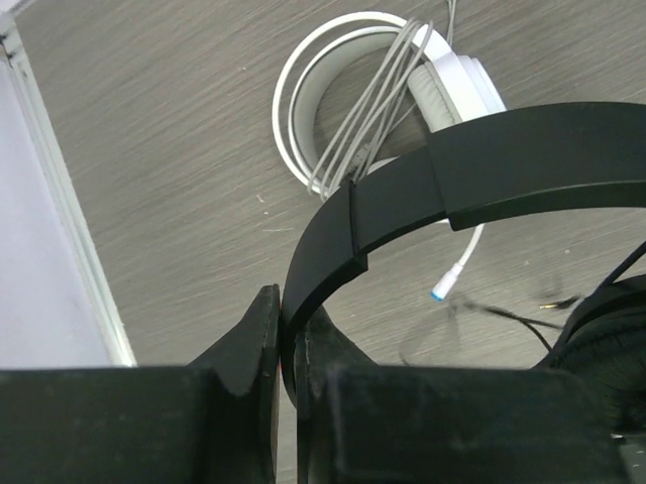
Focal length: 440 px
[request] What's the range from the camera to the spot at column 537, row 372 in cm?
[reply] approximately 3.5 centimetres
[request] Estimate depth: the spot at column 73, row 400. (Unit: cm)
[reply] approximately 3.1 centimetres
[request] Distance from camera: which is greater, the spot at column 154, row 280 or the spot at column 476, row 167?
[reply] the spot at column 154, row 280
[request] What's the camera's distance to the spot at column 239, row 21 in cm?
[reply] approximately 47.6 centimetres
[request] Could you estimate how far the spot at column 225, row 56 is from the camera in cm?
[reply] approximately 48.5 centimetres
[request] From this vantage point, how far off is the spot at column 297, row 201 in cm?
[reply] approximately 47.4 centimetres
